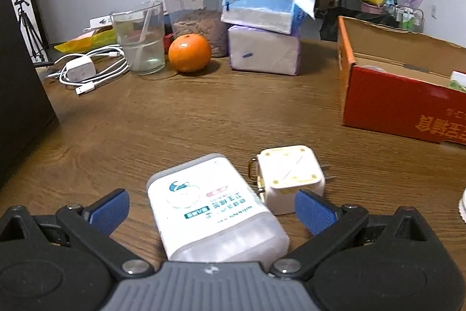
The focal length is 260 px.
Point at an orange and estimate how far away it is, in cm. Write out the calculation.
Pixel: (189, 53)
Opposite edges: (168, 57), (210, 49)
Span in the image = √((210 - 168)² + (57 - 49)²) = 43 px
Actual span ≈ 6.3 cm
Depth = focal length · actual span / span in the image = 260 · 6.3 / 43 = 38.1 cm
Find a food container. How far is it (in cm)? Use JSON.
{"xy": [193, 8], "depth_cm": 38.7}
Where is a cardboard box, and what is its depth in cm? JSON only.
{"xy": [408, 100], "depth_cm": 20.3}
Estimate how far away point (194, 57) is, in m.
0.363
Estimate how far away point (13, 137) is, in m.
0.256
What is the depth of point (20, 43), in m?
0.252
